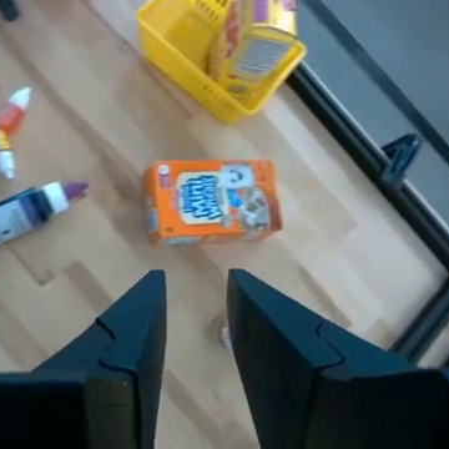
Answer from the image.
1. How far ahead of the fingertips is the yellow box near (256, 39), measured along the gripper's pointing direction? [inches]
Close to 10.9 inches.
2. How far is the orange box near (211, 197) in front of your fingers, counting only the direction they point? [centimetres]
Estimated 26.7 centimetres.
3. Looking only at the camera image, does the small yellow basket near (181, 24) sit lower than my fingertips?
No.
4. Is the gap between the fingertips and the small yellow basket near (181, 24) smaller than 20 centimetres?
no
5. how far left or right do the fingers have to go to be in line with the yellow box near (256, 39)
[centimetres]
Probably 6.5 centimetres to the right.
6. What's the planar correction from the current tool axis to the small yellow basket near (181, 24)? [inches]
Move the gripper 0.2 inches to the right and 4.1 inches up.
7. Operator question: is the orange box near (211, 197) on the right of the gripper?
yes
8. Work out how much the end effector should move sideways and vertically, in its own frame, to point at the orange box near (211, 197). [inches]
The in-plane displacement from the gripper axis to the orange box near (211, 197) amounts to 1.2 inches to the right and 2.3 inches down.
